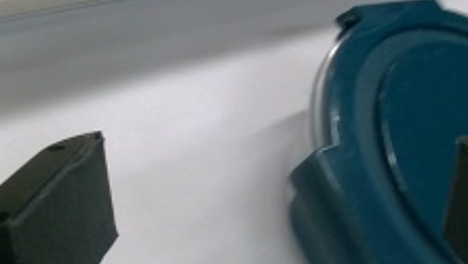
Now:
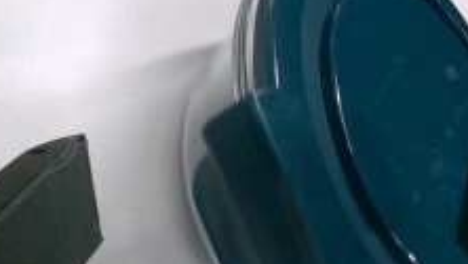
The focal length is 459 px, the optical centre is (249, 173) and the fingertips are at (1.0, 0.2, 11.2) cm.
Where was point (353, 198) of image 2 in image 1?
[411, 218]
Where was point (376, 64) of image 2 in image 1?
[429, 114]
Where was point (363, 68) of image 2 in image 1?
[416, 119]
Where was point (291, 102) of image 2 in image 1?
[348, 152]
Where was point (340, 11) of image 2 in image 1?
[392, 74]
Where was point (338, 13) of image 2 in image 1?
[390, 76]
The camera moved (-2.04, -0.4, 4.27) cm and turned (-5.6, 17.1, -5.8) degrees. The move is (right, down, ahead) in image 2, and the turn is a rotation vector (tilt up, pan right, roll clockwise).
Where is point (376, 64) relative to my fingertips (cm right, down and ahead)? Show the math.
Same point in image 1: (429, 114)
Lens distortion: small
Without the rotation = (429, 114) rotated by (5.6, -17.1, 5.8) degrees = (292, 84)
Parallax in x = 292 - 376 = -84 px
Pixels from centre = 292 - 249 = 43 px
Depth = (focal length · move right - pixels from centre · move ahead) / parallax = (459 · (-2.04) - 43 · 4.27) / (-84) = (-936.36 - 183.61) / (-84) = -1119.97 / (-84) = 13.3 cm
Right of the camera = (x - centre x) · depth / focal length = (376 - 249) · 13.3 / 459 = 3.7 cm
Down from the camera = (y - centre y) · depth / focal length = (64 - 173) · 13.3 / 459 = -3.2 cm
Offset = (right, down, depth) - fingertips = (3.7, -3.2, 13.3) - (1.0, 0.2, 11.2) = (2.7, -3.4, 2.1) cm
Would closing now pinch that exact spot? no
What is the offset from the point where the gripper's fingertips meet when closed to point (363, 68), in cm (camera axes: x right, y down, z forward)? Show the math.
Same point in image 1: (416, 119)
Lens distortion: small
Without the rotation = (416, 119) rotated by (5.6, -17.1, 5.8) degrees = (280, 87)
Parallax in x = 280 - 363 = -83 px
Pixels from centre = 280 - 249 = 31 px
Depth = (focal length · move right - pixels from centre · move ahead) / parallax = (459 · (-2.04) - 31 · 4.27) / (-83) = (-936.36 - 132.37) / (-83) = -1068.73 / (-83) = 12.9 cm
Right of the camera = (x - centre x) · depth / focal length = (363 - 249) · 12.9 / 459 = 3.2 cm
Down from the camera = (y - centre y) · depth / focal length = (68 - 173) · 12.9 / 459 = -3.0 cm
Offset = (right, down, depth) - fingertips = (3.2, -3.0, 12.9) - (1.0, 0.2, 11.2) = (2.2, -3.2, 1.7) cm
Would closing now pinch that exact spot? no
